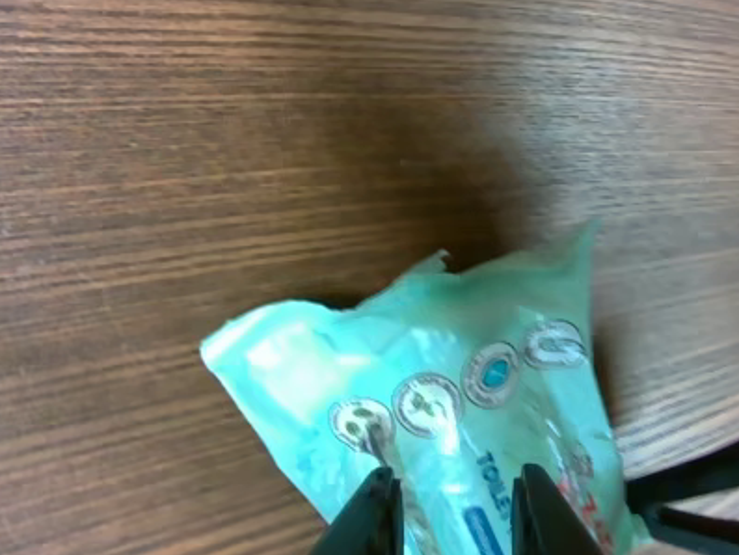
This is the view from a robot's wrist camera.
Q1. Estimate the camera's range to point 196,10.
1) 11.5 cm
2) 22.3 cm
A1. 1)

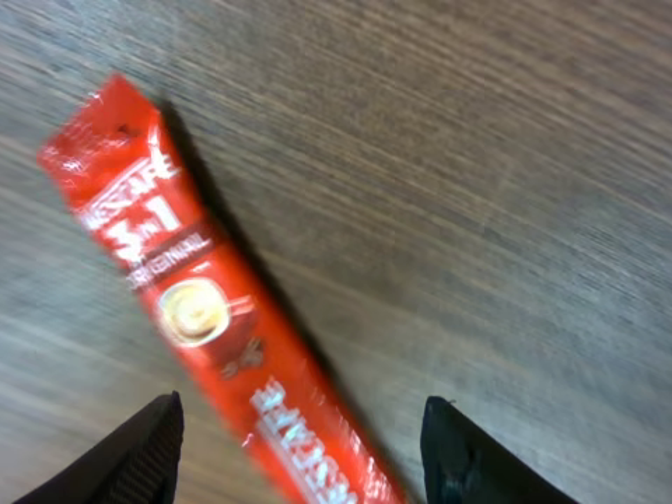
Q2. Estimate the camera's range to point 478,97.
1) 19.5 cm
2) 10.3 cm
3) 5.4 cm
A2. 2)

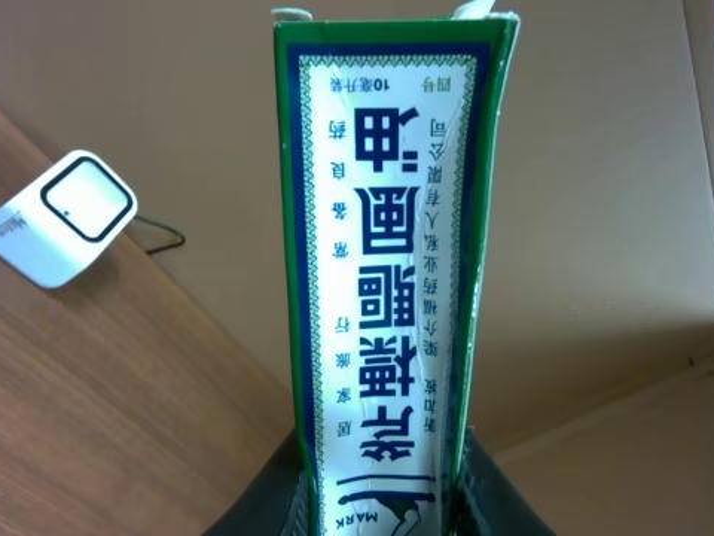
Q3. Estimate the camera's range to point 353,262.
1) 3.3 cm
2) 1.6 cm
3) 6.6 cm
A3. 3)

